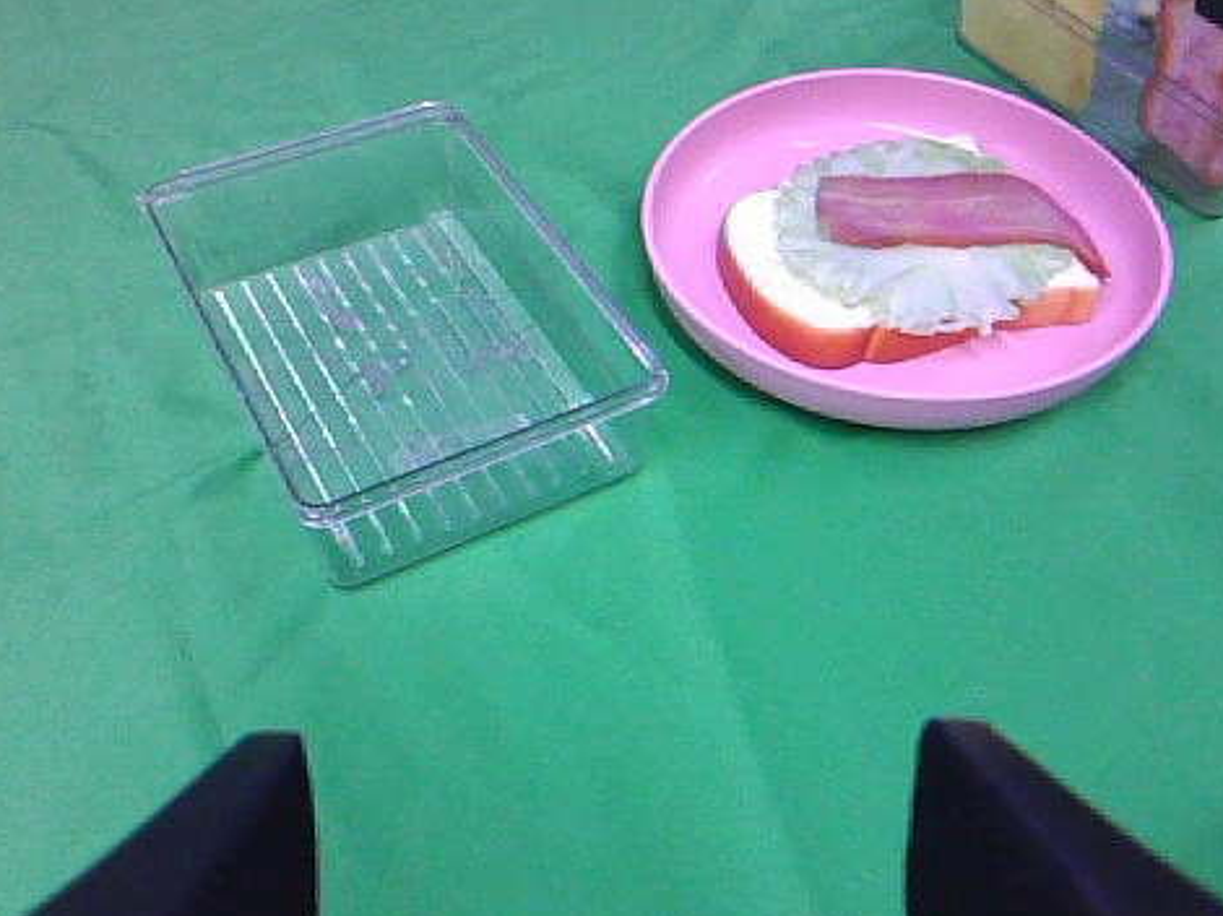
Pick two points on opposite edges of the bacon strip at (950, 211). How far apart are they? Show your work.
Physical span: about 10.9 cm
Opposite edges: (817, 195), (1080, 227)
Span in pixels = sqrt((1080 - 817)^2 + (227 - 195)^2) = 265 px
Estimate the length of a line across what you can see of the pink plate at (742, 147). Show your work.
Physical span: about 20.8 cm
Opposite edges: (644, 212), (1170, 287)
Span in pixels = sqrt((1170 - 644)^2 + (287 - 212)^2) = 531 px
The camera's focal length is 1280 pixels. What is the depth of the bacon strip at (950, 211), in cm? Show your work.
Distance from the camera = focal length * physical span / span in pixels = 1280 * 10.9 / 265 = 52.6 cm
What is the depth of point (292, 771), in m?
0.111
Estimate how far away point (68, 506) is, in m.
0.461
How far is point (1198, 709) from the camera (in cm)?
41.3
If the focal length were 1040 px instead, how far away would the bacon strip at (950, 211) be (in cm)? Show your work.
Distance from the camera = focal length * physical span / span in pixels = 1040 * 10.9 / 265 = 42.8 cm
